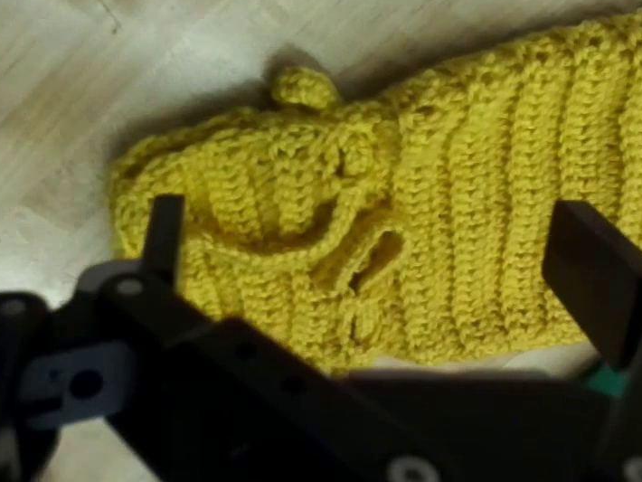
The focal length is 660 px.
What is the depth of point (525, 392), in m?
0.093
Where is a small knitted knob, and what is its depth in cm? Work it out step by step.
Location: (302, 87)
Opposite edges: (272, 85), (336, 91)
Apparent span = √((336 − 272)² + (91 − 85)²) = 64 px
Physical span ≈ 2.5 cm
Distance from the camera = focal length × physical span / apparent span = 660 × 2.5 / 64 = 25.8 cm
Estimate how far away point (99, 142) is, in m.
0.255
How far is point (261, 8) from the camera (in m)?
0.243
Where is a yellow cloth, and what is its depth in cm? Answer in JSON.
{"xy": [370, 204], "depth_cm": 27.6}
